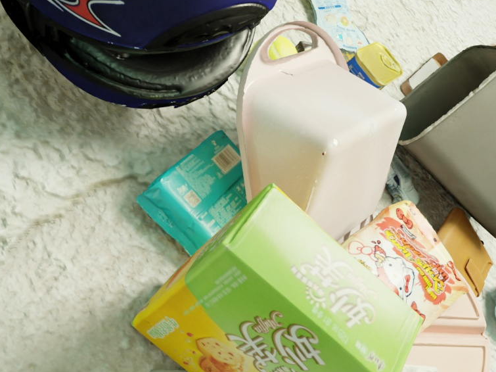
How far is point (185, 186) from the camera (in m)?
0.611
